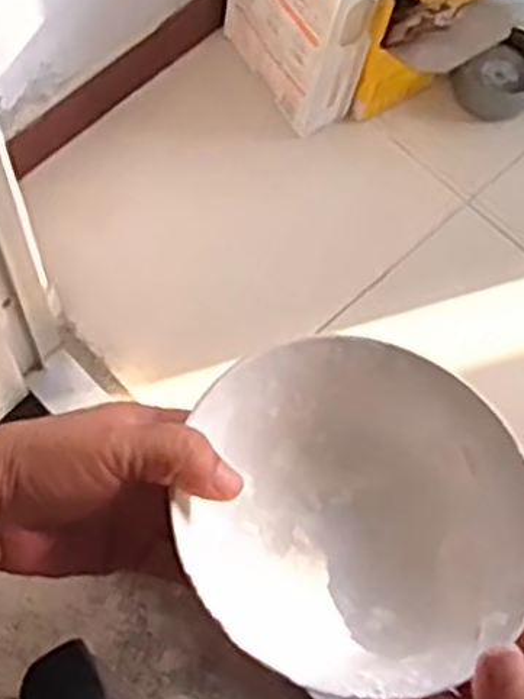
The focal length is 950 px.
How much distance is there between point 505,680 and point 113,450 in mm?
164

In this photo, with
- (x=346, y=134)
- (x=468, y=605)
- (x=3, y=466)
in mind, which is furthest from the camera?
(x=346, y=134)

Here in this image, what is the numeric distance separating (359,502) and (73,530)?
0.136 meters

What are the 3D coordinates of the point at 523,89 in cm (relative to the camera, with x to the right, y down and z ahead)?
(43.0, -42.9, 167.3)

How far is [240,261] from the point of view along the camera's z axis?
1.604m

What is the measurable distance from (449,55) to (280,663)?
50.84 inches

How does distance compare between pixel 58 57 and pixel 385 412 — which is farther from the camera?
pixel 58 57

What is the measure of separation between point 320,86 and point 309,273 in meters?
0.295

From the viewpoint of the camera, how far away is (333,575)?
1.412ft

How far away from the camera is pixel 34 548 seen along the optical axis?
1.241ft

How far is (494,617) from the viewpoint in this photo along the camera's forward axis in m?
0.389

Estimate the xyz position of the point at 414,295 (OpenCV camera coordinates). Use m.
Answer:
(0.236, -0.083, 1.532)

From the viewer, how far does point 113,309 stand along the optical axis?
5.112 feet

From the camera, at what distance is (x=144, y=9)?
1.554 metres

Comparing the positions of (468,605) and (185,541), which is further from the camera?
(468,605)

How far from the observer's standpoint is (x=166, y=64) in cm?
169.7

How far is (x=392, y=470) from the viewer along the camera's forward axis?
44.7cm

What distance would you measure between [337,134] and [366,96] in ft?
0.286

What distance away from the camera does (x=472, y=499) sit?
43.0 cm

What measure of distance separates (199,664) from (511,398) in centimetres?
61.5

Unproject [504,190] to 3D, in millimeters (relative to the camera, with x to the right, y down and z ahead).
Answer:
(389, -254, 1615)

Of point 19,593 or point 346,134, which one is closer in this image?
point 19,593

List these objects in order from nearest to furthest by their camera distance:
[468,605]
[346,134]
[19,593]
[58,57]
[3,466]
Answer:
[3,466], [468,605], [19,593], [58,57], [346,134]
